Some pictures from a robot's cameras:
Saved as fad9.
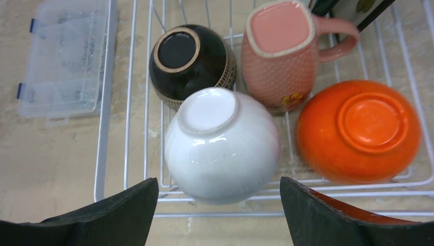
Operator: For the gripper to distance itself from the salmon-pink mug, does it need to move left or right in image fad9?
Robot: Left
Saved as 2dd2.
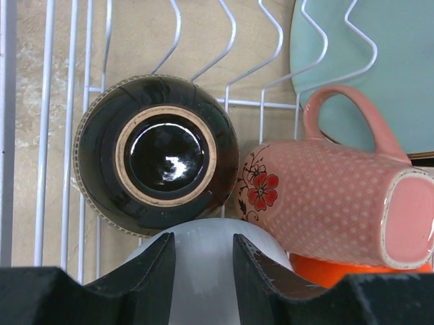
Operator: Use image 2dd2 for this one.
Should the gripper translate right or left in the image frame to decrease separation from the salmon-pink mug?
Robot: Right
